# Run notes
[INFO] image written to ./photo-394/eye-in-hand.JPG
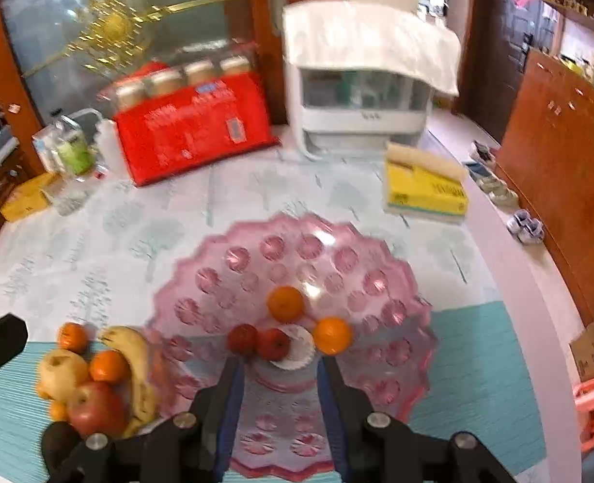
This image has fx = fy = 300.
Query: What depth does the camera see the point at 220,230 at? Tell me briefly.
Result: 43.4cm from the camera.
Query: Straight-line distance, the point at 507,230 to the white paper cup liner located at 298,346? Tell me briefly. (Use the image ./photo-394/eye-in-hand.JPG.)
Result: About 42.3cm.
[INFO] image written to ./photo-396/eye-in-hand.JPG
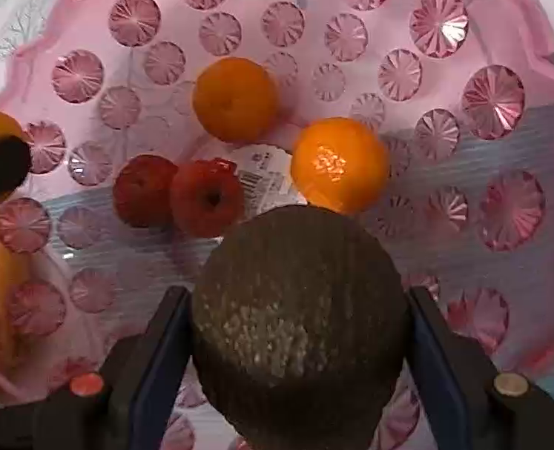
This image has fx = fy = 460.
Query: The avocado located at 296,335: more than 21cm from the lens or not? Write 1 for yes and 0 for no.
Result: 0
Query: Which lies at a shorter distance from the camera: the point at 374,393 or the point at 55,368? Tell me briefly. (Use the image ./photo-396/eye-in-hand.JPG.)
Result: It looks like the point at 374,393 is nearer.
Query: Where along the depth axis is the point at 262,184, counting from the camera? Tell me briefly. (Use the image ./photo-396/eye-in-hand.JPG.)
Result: It's 21.4cm away.
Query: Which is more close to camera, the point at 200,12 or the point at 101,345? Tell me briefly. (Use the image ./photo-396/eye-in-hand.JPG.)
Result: That would be the point at 101,345.
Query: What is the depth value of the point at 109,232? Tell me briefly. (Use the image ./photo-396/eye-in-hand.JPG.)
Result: Roughly 21.8cm.
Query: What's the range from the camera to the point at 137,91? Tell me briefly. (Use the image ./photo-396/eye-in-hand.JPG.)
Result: It's 22.7cm away.
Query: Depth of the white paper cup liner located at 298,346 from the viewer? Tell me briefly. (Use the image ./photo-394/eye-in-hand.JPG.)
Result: It's about 30.6cm away.
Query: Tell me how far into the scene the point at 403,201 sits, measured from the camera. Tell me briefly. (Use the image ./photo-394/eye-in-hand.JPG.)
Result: 43.0cm.
